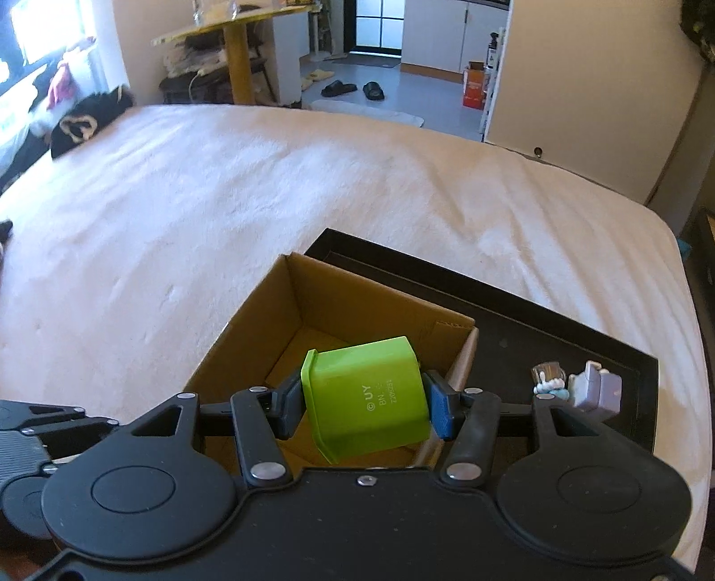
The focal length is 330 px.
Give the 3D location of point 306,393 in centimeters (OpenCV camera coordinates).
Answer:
(-2.2, 3.6, 11.4)

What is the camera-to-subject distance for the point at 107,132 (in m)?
0.737

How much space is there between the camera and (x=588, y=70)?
0.950 meters

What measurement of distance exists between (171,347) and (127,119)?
0.995 m

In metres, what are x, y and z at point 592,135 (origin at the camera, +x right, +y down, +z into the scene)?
(1.063, -0.749, 1.175)

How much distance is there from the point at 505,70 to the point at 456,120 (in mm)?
651

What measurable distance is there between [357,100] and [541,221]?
1.849 m

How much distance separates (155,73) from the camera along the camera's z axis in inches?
45.70

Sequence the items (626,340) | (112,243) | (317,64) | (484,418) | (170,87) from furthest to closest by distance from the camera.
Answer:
(317,64)
(170,87)
(112,243)
(626,340)
(484,418)

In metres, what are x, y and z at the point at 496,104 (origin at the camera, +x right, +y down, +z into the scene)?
(0.600, -0.885, 1.287)

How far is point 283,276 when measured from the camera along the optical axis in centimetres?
25.8

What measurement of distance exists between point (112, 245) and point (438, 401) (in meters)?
0.540

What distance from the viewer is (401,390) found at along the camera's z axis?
0.116 metres

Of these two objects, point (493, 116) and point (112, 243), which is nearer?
point (112, 243)

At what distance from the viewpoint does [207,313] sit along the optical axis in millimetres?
337

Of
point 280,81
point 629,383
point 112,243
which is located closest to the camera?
point 629,383

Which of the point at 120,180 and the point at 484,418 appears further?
the point at 120,180

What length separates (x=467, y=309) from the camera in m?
0.346

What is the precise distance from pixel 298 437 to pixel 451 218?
35.1cm

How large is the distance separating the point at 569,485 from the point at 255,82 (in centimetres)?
194.4

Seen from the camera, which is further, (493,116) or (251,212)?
(493,116)

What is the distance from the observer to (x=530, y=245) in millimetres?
429

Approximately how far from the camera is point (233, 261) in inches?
15.23
